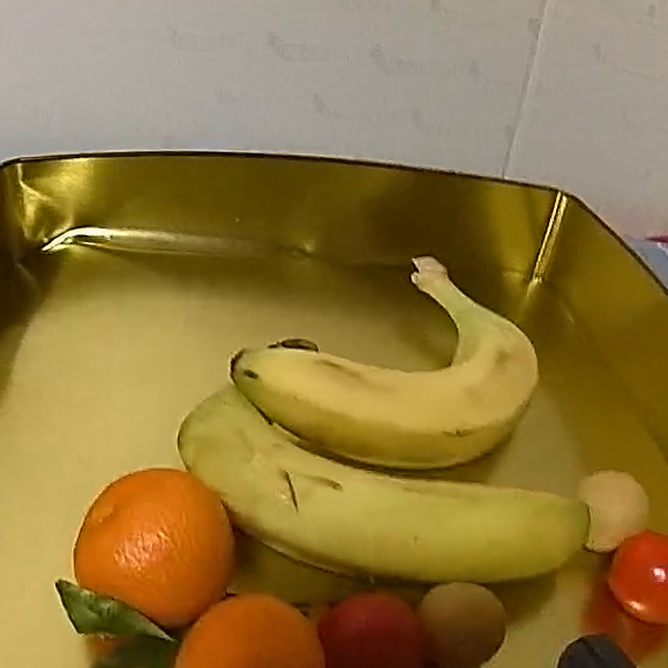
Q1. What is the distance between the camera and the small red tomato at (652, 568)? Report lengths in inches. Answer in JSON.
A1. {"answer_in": 7.3}

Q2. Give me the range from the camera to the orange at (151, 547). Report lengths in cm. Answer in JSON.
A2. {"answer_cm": 16.5}

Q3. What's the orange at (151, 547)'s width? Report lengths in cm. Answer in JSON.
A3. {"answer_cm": 3.9}

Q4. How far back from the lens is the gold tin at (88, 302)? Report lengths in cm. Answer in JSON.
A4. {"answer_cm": 29.6}

